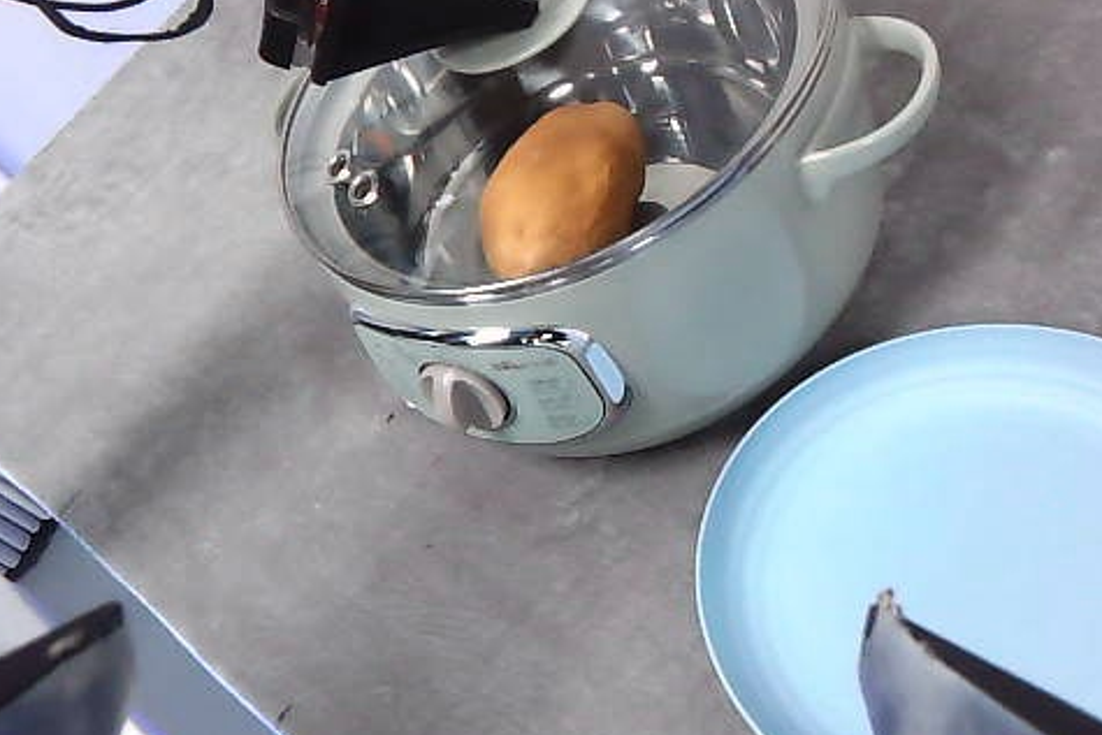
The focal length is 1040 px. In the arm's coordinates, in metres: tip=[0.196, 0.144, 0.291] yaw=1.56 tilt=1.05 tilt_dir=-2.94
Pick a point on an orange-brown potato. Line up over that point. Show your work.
Orange-brown potato: pixel (564, 186)
Spot straight below the gripper: below the picture
Gap right in the picture ≈ -0.033 m
Gap up in the picture ≈ 0.288 m
Picture right, in the arm's axes = (cos(yaw), sin(yaw)) = (cos(1.56), sin(1.56)) = (0.011, 1.000)
Picture up, in the arm's axes = (-sin(yaw), cos(yaw)) = (-1.000, 0.011)
Move = gap right × picture right + gap up × picture up = -0.033 × (0.011, 1.000) + 0.288 × (-1.000, 0.011) = (-0.288, -0.030) m
New position = tip + move = (0.196, 0.144) + (-0.288, -0.030) = (-0.092, 0.114) m
Length of the move = √((-0.288)² + (-0.030)²) = 0.290 m
Lined up to begin with (within 0.02 m)? 0.290 ≥ 0.02, so no
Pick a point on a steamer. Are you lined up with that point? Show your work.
Steamer: pixel (715, 321)
Spot straight below the gripper: below the picture
Gap right in the picture ≈ 0.019 m
Gap up in the picture ≈ 0.213 m
Picture right, in the arm's axes = (cos(yaw), sin(yaw)) = (cos(1.56), sin(1.56)) = (0.011, 1.000)
Picture up, in the arm's axes = (-sin(yaw), cos(yaw)) = (-1.000, 0.011)
Move = gap right × picture right + gap up × picture up = 0.019 × (0.011, 1.000) + 0.213 × (-1.000, 0.011) = (-0.213, 0.021) m
New position = tip + move = (0.196, 0.144) + (-0.213, 0.021) = (-0.017, 0.165) m
Length of the move = √((-0.213)² + 0.021²) = 0.214 m
Lined up (within 0.02 m)? 0.214 ≥ 0.02, so no
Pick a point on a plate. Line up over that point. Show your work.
Plate: pixel (970, 550)
Spot straight below the gripper: below the picture
Gap right in the picture ≈ 0.092 m
Gap up in the picture ≈ 0.142 m
Picture right, in the arm's axes = (cos(yaw), sin(yaw)) = (cos(1.56), sin(1.56)) = (0.011, 1.000)
Picture up, in the arm's axes = (-sin(yaw), cos(yaw)) = (-1.000, 0.011)
Move = gap right × picture right + gap up × picture up = 0.092 × (0.011, 1.000) + 0.142 × (-1.000, 0.011) = (-0.141, 0.094) m
New position = tip + move = (0.196, 0.144) + (-0.141, 0.094) = (0.055, 0.238) m
Length of the move = √((-0.141)² + 0.094²) = 0.169 m
Lined up to begin with (within 0.02 m)? 0.169 ≥ 0.02, so no
